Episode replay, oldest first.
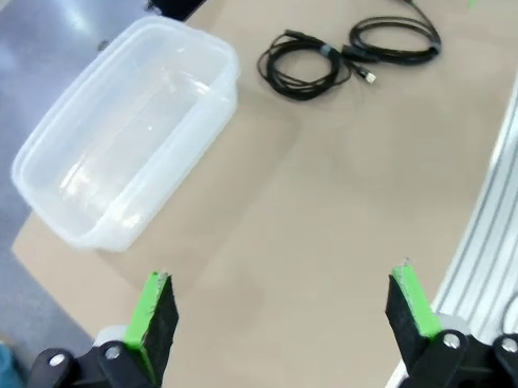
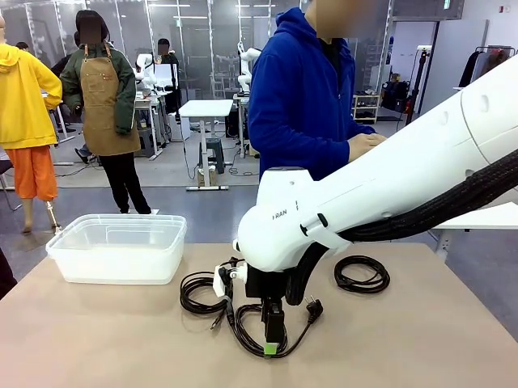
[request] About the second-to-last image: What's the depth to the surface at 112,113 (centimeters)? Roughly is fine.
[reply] 59
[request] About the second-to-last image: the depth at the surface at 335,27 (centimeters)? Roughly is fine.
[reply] 62
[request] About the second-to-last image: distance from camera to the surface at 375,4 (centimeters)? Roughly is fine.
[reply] 63
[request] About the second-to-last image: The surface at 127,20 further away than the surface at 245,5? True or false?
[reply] True
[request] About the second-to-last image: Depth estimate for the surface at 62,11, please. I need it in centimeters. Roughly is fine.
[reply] 220
